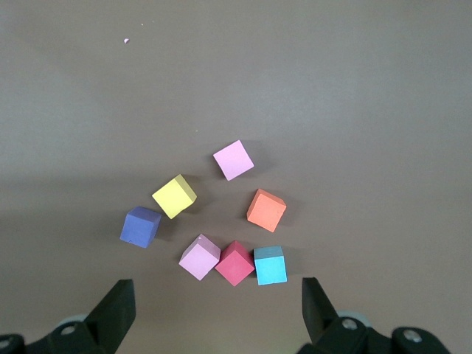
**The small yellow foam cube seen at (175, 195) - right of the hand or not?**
no

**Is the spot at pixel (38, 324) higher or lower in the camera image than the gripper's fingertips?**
The spot at pixel (38, 324) is lower in the camera image.

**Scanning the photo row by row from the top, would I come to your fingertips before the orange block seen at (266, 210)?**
No.

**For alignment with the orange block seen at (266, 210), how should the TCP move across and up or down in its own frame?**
You'd move 7.2 centimetres to the right and 5.2 centimetres down.

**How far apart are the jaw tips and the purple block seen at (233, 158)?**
That's about 40.2 centimetres.

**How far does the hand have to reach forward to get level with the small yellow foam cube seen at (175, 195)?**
It's 40.6 centimetres.

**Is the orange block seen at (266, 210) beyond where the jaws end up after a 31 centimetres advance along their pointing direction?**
yes

